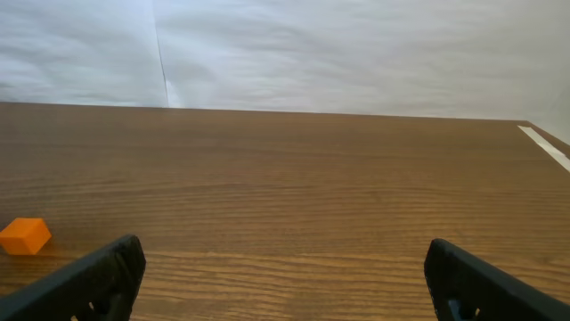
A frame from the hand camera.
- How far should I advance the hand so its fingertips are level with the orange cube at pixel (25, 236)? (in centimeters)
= 14.0
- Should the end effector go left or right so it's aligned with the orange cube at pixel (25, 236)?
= left
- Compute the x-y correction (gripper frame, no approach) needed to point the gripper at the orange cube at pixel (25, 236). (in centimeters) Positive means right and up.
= -25.9, -12.6
